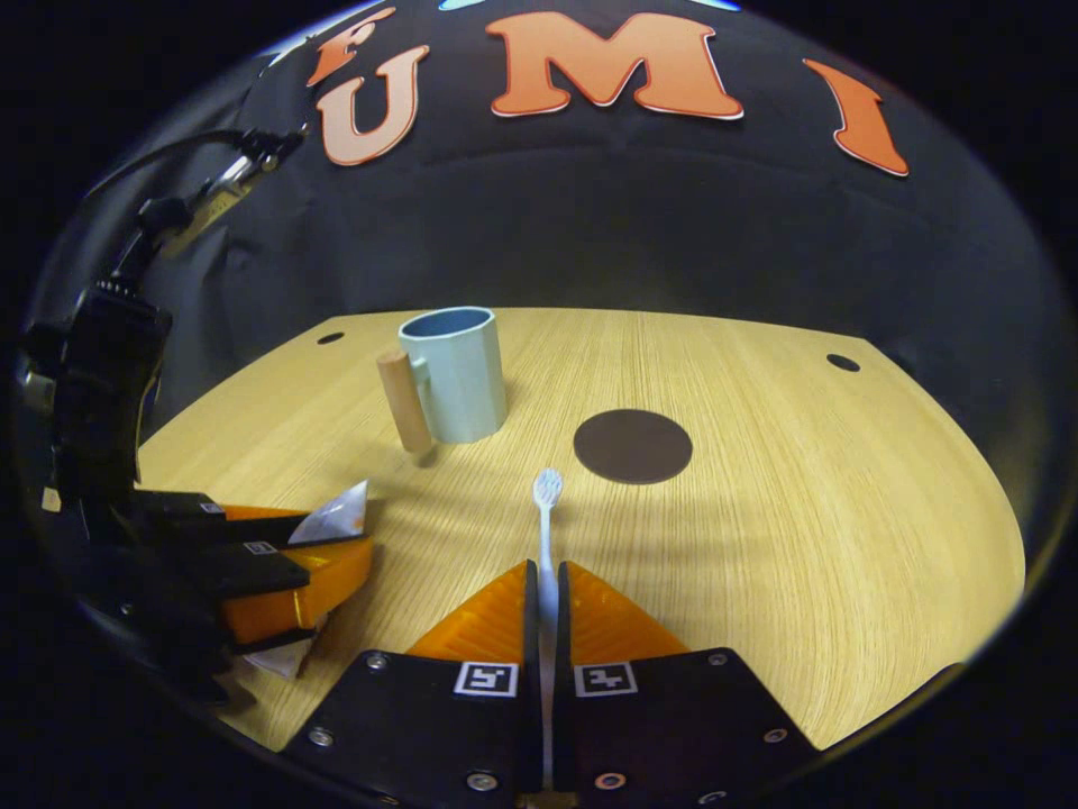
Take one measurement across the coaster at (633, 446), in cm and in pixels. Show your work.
Actual size ≈ 9.2 cm
Opposite edges: (574, 447), (692, 447)
Size in the image = 692 - 574 = 118 px
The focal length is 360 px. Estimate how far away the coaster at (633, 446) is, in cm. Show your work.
Depth = focal length · actual size / size in the image = 360 · 9.2 / 118 = 28.1 cm
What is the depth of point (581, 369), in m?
0.39
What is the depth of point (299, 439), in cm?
31.4
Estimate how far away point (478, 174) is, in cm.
44.8
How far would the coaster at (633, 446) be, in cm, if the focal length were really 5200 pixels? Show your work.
Depth = focal length · actual size / size in the image = 5200 · 9.2 / 118 = 405.4 cm
